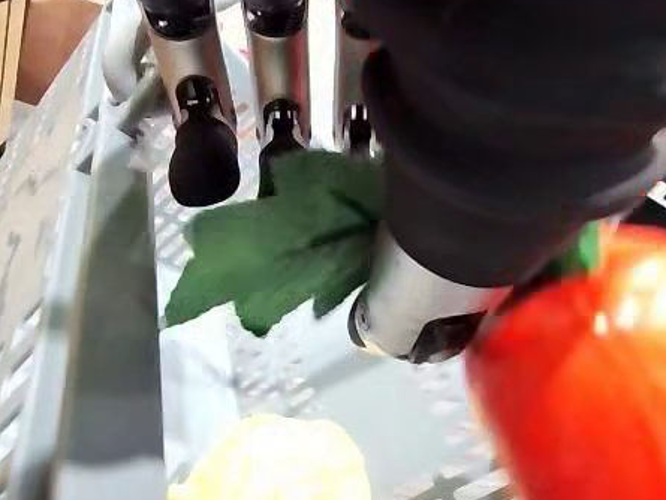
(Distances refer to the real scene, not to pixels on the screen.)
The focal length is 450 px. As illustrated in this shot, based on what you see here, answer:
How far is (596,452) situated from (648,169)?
0.055 m

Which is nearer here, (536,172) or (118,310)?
(536,172)

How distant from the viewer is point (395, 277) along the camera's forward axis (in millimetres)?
92

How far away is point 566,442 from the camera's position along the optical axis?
9.1 centimetres

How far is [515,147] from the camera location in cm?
6.0

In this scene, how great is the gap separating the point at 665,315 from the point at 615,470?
3.0 cm

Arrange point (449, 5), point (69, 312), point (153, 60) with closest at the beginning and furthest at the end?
point (449, 5)
point (69, 312)
point (153, 60)

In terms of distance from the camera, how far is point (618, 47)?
0.158 feet

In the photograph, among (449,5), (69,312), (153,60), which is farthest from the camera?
(153,60)

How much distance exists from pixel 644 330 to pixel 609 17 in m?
0.064

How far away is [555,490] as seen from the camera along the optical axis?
9.3cm

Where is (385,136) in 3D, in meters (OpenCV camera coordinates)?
(0.008, -0.018, 0.069)

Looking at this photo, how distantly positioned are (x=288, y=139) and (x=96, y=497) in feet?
0.308

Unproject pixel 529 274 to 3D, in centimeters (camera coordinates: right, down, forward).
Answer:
(3.6, 0.5, 8.4)

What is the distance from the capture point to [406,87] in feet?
0.208

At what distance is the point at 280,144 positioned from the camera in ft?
0.420

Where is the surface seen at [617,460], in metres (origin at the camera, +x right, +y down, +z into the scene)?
(0.052, 0.039, 0.085)

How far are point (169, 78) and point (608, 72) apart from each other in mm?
103

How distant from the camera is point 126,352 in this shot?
87 mm

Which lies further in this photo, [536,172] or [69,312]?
[69,312]

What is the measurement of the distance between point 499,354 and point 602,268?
0.090 ft

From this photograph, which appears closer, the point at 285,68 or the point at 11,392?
the point at 11,392

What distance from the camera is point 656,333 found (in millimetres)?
86
